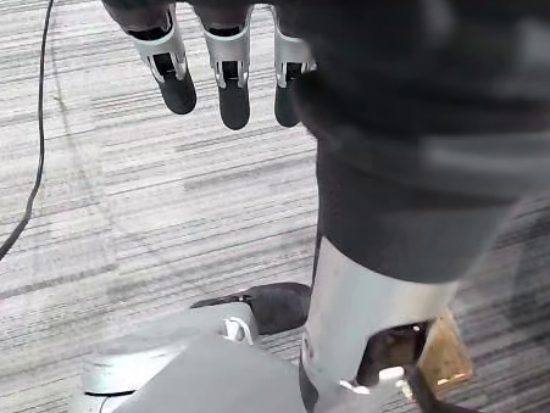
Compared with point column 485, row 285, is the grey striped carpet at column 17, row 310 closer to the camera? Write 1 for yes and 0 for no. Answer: 1
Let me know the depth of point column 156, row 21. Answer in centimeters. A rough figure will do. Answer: 12
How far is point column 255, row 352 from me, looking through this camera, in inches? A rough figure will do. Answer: 8
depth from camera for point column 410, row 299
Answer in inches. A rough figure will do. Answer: 3
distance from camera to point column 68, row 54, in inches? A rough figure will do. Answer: 25
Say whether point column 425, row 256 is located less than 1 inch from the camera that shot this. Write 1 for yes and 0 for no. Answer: 0
